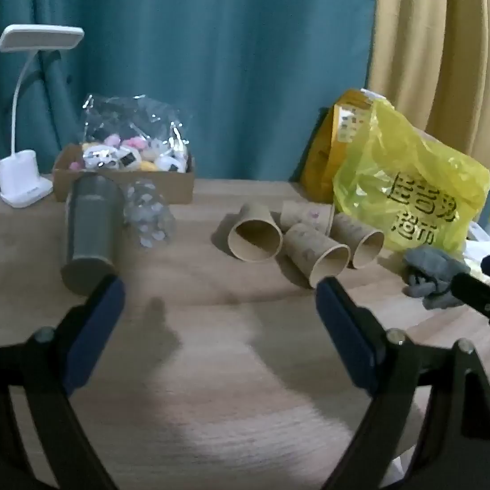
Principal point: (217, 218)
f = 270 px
In m, what is the displacement from the camera's optical center to the grey metal tumbler? Use the axes x right, y up, z backward. -> (-0.155, 0.006, -0.320)
In m, what is the displacement from the camera's optical center to the cup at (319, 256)? Use the axes x right, y up, z backward. -> (0.128, -0.060, -0.324)
